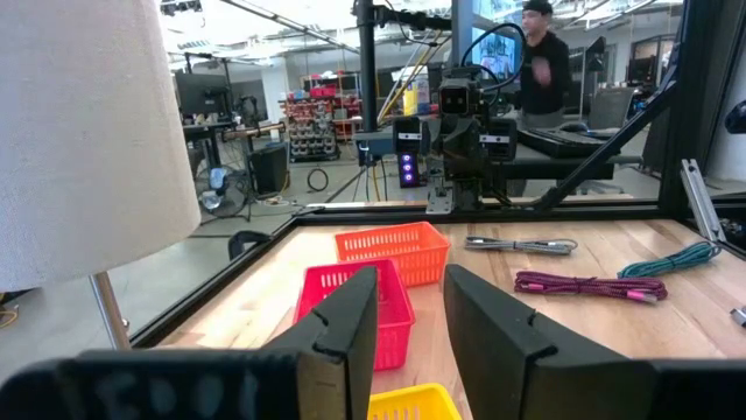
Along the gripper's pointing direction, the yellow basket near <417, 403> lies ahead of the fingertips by 3.5 inches.
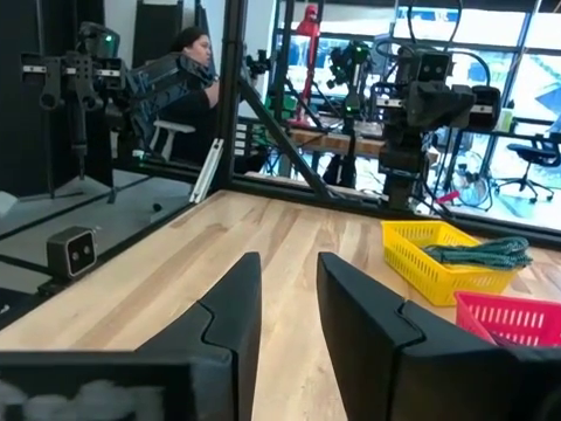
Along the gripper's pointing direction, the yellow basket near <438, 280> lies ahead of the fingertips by 11.3 inches.
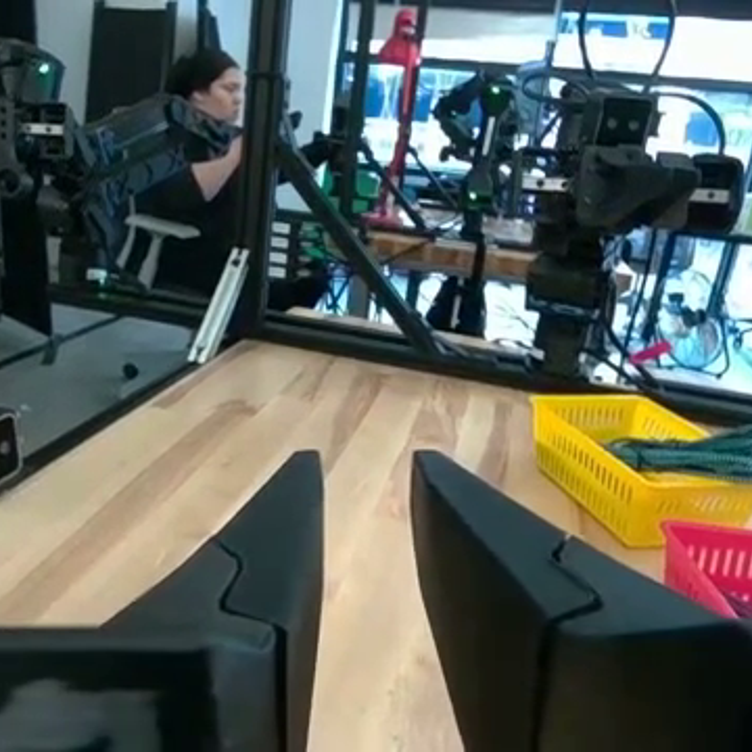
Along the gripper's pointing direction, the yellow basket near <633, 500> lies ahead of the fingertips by 11.3 inches.
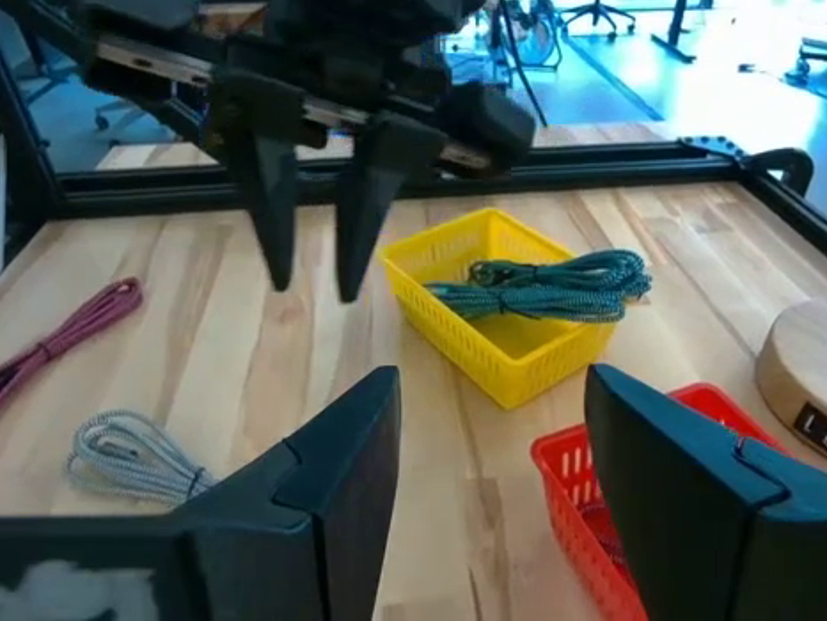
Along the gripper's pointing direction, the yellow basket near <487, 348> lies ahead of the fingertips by 8.4 inches.
